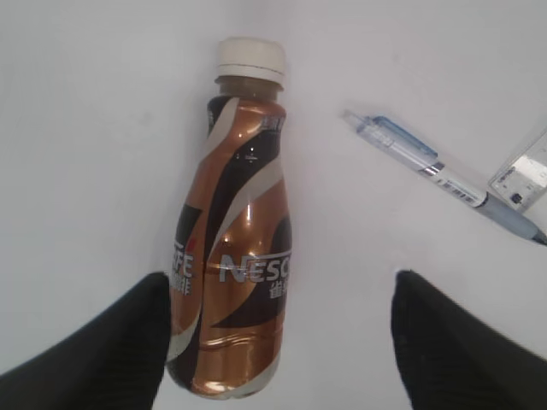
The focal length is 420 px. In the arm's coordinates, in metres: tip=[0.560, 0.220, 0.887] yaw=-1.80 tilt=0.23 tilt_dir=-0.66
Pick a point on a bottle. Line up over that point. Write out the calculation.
Bottle: at (240, 248)
Where the gripper would land: (265, 238)
Gap right in the picture ≈ -0.011 m
Gap up in the picture ≈ -0.004 m
Picture right, in the arm's axes = (cos(yaw), sin(yaw)) = (cos(-1.80), sin(-1.80)) = (-0.227, -0.974)
Picture up, in the arm's axes = (-sin(yaw), cos(yaw)) = (0.974, -0.227)
Move = gap right × picture right + gap up × picture up = -0.011 × (-0.227, -0.974) + (-0.004) × (0.974, -0.227) = (-0.001, 0.012) m
Target = tip + move = (0.560, 0.220) + (-0.001, 0.012) = (0.559, 0.232) m
Length of the move = √((-0.001)² + 0.012²) = 0.012 m
Already lined up (within 0.02 m)? 0.012 < 0.02, so yes
